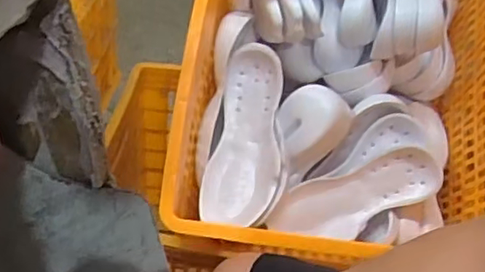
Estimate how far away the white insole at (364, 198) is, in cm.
92.5
